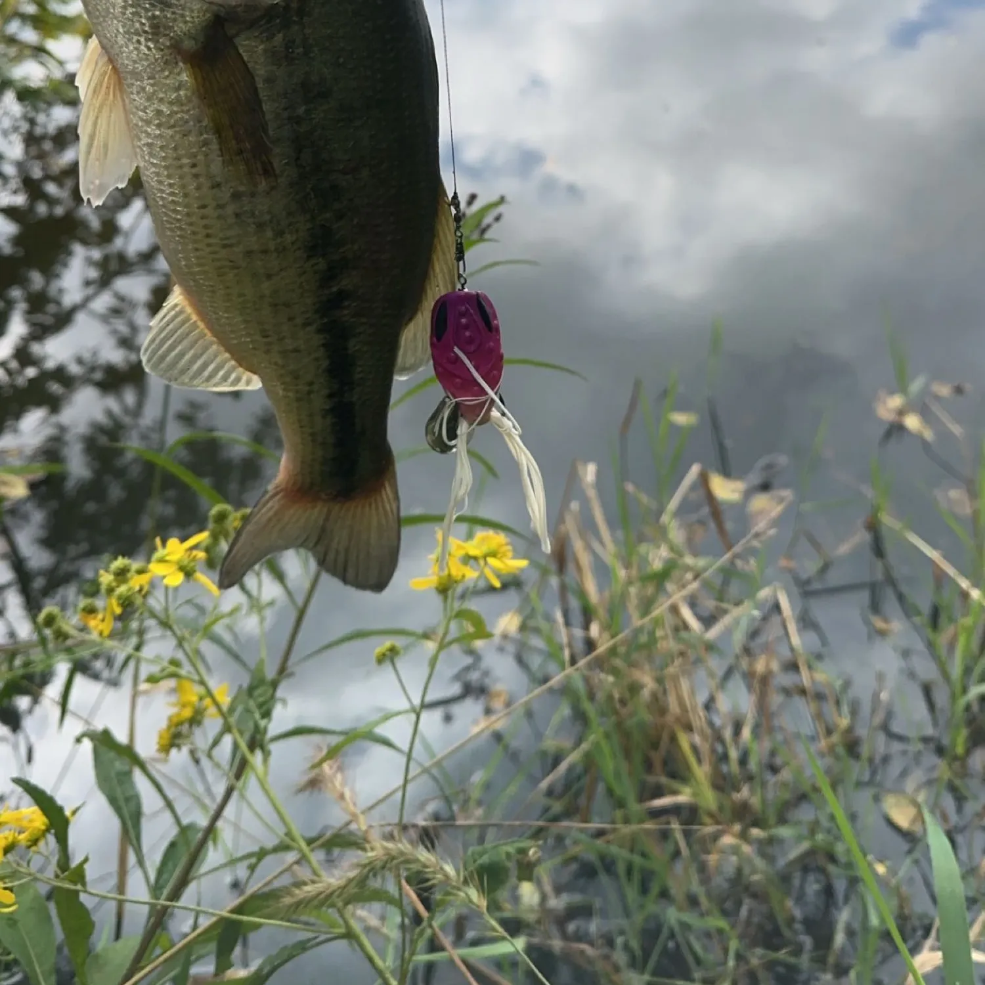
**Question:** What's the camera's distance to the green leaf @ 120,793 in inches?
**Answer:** 21.3

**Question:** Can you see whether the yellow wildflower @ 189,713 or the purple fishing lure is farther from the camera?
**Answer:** yellow wildflower

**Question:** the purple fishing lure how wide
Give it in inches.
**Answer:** 1.0

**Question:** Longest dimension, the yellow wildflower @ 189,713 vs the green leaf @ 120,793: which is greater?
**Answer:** green leaf

